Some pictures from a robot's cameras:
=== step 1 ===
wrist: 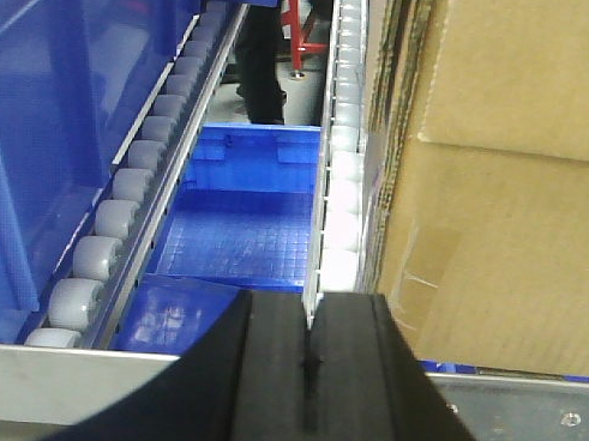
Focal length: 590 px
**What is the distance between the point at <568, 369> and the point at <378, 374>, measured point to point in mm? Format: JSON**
{"estimate_mm": 227}

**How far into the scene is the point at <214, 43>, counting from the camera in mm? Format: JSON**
{"estimate_mm": 573}

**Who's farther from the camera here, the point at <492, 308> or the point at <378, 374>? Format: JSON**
{"estimate": "point at <492, 308>"}

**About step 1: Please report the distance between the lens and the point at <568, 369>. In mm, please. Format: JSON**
{"estimate_mm": 277}

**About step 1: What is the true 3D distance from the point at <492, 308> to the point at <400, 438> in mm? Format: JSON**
{"estimate_mm": 197}

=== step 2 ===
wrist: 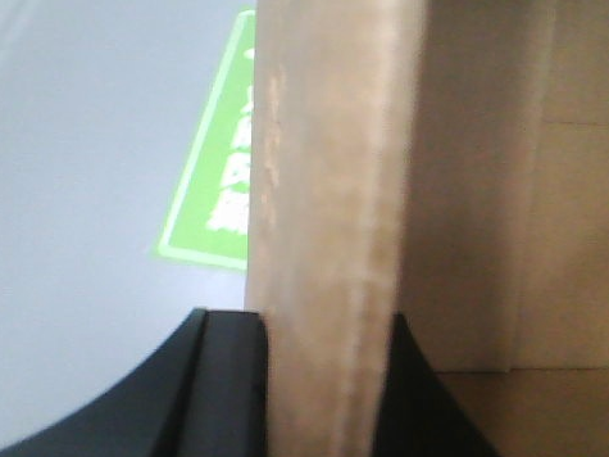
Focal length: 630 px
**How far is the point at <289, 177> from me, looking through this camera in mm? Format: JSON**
{"estimate_mm": 102}

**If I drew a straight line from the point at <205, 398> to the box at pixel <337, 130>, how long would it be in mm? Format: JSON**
{"estimate_mm": 43}

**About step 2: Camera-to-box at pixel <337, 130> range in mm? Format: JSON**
{"estimate_mm": 75}

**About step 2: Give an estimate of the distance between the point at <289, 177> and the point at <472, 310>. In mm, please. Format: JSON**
{"estimate_mm": 260}

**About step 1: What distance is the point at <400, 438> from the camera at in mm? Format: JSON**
{"estimate_mm": 73}

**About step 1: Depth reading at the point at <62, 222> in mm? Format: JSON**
{"estimate_mm": 319}

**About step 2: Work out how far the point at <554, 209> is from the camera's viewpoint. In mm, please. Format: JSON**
{"estimate_mm": 329}

